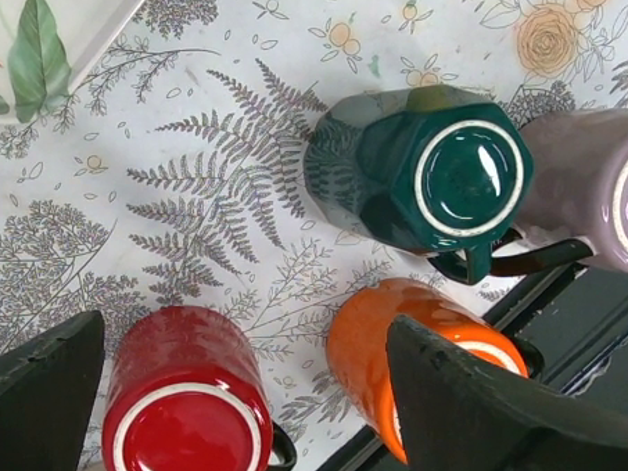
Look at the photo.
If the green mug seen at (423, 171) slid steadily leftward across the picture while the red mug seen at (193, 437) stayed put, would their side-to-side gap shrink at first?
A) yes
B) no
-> A)
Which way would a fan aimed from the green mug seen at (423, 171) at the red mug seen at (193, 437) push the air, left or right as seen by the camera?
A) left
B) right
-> A)
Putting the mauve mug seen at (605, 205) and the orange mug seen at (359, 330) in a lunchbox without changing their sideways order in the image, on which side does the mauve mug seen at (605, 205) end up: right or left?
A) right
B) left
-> A)
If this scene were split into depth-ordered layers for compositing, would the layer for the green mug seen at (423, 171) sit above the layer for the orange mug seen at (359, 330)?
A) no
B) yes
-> B)
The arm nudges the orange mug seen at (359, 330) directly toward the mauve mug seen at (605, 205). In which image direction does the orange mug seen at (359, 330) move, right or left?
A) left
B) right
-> B)
